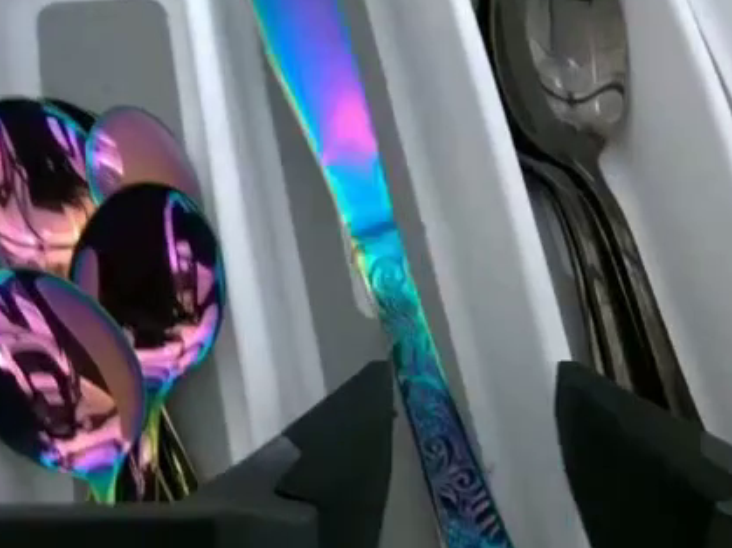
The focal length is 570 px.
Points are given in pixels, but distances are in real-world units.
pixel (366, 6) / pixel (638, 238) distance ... 0.11 meters
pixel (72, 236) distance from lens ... 0.12 meters
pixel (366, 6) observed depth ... 0.18 meters
